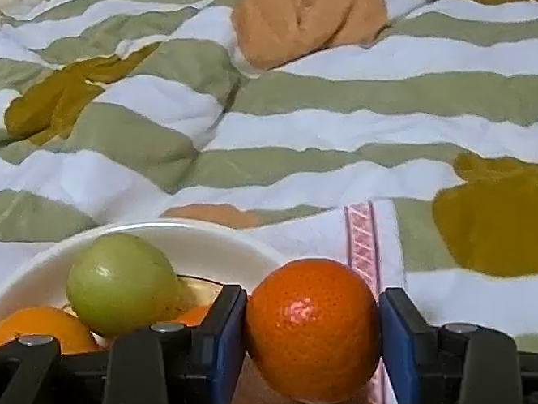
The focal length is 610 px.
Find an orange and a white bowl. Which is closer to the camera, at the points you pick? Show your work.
Orange: at (311, 315), depth: about 12.5 cm
White bowl: at (199, 249), depth: about 31.6 cm
Comparison: 12.5 < 31.6
Answer: orange
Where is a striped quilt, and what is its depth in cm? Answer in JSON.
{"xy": [100, 62], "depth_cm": 78.5}
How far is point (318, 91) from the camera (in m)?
0.756
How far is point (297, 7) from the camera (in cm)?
82.7
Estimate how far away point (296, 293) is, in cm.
12.9
